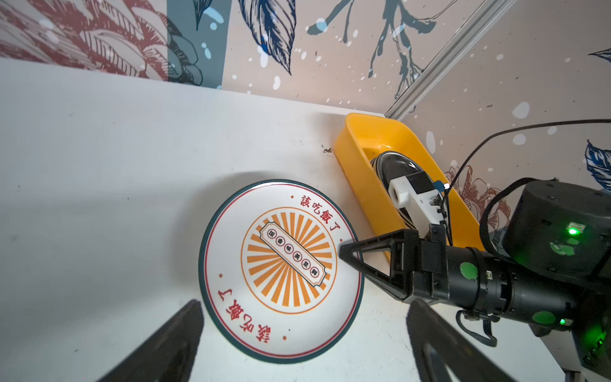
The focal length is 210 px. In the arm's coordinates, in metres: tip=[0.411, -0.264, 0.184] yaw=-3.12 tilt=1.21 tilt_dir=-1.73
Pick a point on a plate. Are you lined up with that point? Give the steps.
Plate: pixel (283, 293)
Spot straight below the gripper: (234, 344)
Gap right in the image ≈ 0.043 m
Gap up in the image ≈ 0.043 m
Image right, in the arm's axes = (cos(yaw), sin(yaw)) = (cos(-3.12), sin(-3.12)) = (-1.000, -0.022)
Image up, in the arm's axes = (-sin(yaw), cos(yaw)) = (0.022, -1.000)
Move = gap right × image right + gap up × image up = 0.043 × (-1.000, -0.022) + 0.043 × (0.022, -1.000) = (-0.042, -0.044) m
Goal = tip + move = (0.411, -0.264) + (-0.042, -0.044) = (0.369, -0.308) m
Distance to move = √((-0.042)² + (-0.044)²) = 0.061 m
Lined up (within 0.02 m)? 0.061 ≥ 0.02, so no
